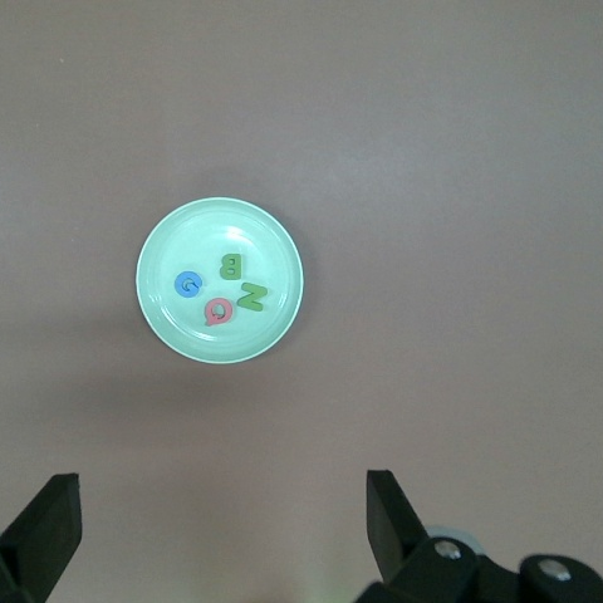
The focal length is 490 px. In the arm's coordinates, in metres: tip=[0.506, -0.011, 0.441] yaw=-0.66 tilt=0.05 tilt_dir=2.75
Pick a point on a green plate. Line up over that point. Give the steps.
Green plate: pixel (220, 269)
Where the gripper would land: (260, 305)
Gap right in the picture ≈ -0.047 m
Gap up in the picture ≈ 0.046 m
Picture right, in the arm's axes = (cos(yaw), sin(yaw)) = (cos(-0.66), sin(-0.66)) = (0.790, -0.613)
Picture up, in the arm's axes = (-sin(yaw), cos(yaw)) = (0.613, 0.790)
Move = gap right × picture right + gap up × picture up = -0.047 × (0.790, -0.613) + 0.046 × (0.613, 0.790) = (-0.009, 0.065) m
New position = tip + move = (0.506, -0.011) + (-0.009, 0.065) = (0.497, 0.054) m
Distance to move = √((-0.009)² + 0.065²) = 0.066 m
Lined up to begin with (within 0.02 m)? 0.066 ≥ 0.02, so no
